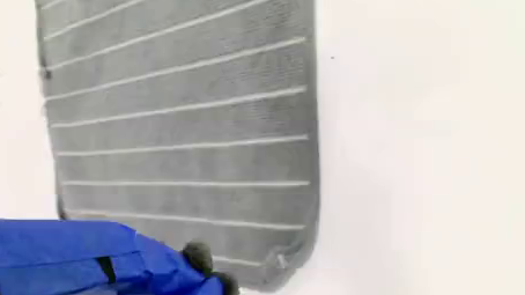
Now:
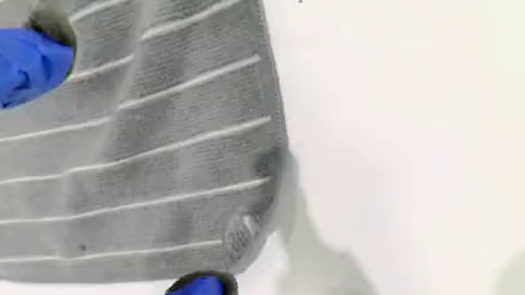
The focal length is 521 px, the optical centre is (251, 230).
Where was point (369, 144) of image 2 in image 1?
[378, 169]
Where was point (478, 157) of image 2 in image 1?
[456, 185]
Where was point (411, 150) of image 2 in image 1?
[408, 177]
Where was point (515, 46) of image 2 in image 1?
[488, 102]
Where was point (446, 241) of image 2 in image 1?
[430, 250]
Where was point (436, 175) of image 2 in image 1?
[425, 197]
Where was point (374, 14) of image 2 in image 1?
[387, 72]
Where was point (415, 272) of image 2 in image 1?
[405, 273]
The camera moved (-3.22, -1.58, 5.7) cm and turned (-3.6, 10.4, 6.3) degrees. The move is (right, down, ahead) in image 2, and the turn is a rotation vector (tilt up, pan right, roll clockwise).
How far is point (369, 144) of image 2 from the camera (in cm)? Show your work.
Same point in image 1: (378, 169)
Lens distortion: small
Corrected for the turn = (378, 169) rotated by (3.6, -10.4, -6.3) degrees = (273, 129)
Shift in x = 273 - 369 = -96 px
Pixels from centre = 273 - 251 = 22 px
Depth = (focal length * move right - pixels from centre * move ahead) / shift = (521 * (-3.22) - 22 * 5.7) / (-96) = (-1677.62 - 125.4) / (-96) = -1803.02 / (-96) = 18.8 cm
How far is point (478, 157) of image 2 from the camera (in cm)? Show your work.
Same point in image 1: (456, 185)
Lens distortion: small
Corrected for the turn = (456, 185) rotated by (3.6, -10.4, -6.3) degrees = (347, 139)
Shift in x = 347 - 478 = -131 px
Pixels from centre = 347 - 251 = 96 px
Depth = (focal length * move right - pixels from centre * move ahead) / shift = (521 * (-3.22) - 96 * 5.7) / (-131) = (-1677.62 - 547.2) / (-131) = -2224.82 / (-131) = 17.0 cm
